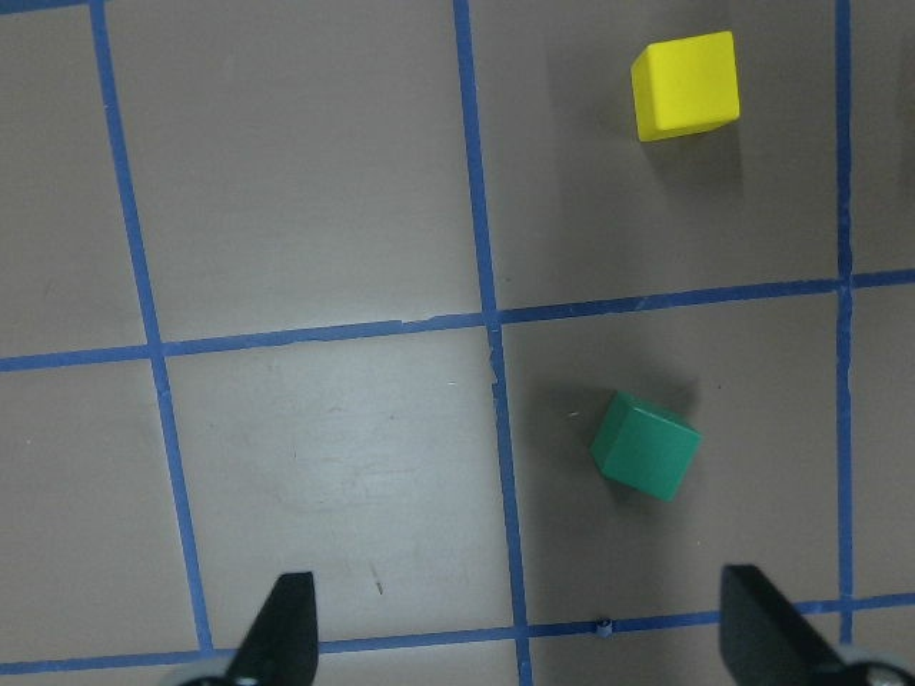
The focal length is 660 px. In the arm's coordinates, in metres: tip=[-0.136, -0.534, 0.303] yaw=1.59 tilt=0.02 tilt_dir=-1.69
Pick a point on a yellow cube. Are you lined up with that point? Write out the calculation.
Yellow cube: pixel (684, 77)
Where the gripper would land: (491, 378)
Error right in the image ≈ 0.115 m
Error up in the image ≈ 0.186 m
Image right, in the arm's axes = (cos(yaw), sin(yaw)) = (cos(1.59), sin(1.59)) = (-0.019, 1.000)
Image up, in the arm's axes = (-sin(yaw), cos(yaw)) = (-1.000, -0.019)
Move = error right * image right + error up * image up = 0.115 * (-0.019, 1.000) + 0.186 * (-1.000, -0.019) = (-0.188, 0.111) m
New position = tip + move = (-0.136, -0.534) + (-0.188, 0.111) = (-0.324, -0.423) m
Length of the move = sqrt((-0.188)^2 + 0.111^2) = 0.218 m
Lined up (within 0.02 m)? 0.218 >= 0.02, so no
